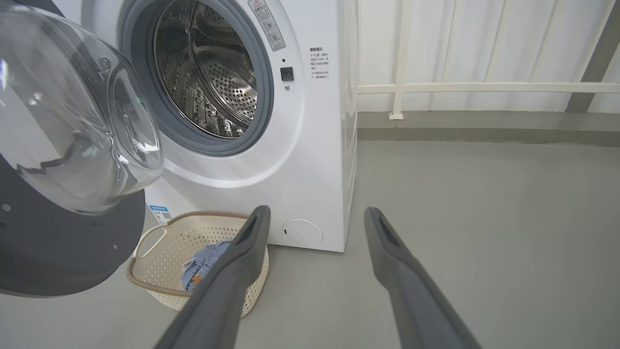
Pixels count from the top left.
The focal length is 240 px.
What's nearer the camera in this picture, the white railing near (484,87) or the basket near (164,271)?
the basket
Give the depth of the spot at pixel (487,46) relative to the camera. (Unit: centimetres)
97.2 cm
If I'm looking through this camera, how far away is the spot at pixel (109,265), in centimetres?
33.3 cm
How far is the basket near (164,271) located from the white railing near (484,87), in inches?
53.7 in
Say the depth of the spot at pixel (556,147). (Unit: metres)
0.969 m
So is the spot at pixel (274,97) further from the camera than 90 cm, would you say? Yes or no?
no
